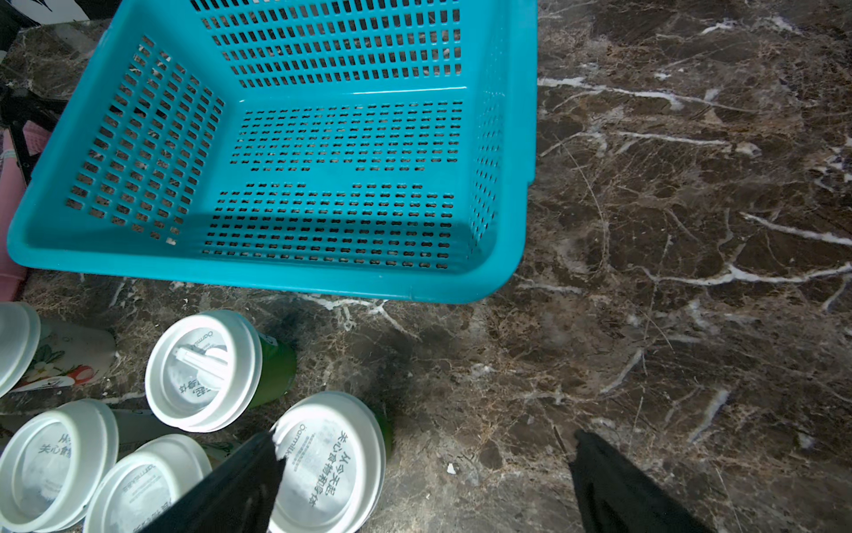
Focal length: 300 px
From the wrist camera's view, if the gripper slides right, is it moving away from or toward the yogurt cup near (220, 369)?
Answer:
away from
If I crop the image to keep only what lies left of the gripper, will the yogurt cup still be in the crop?
Answer:
yes
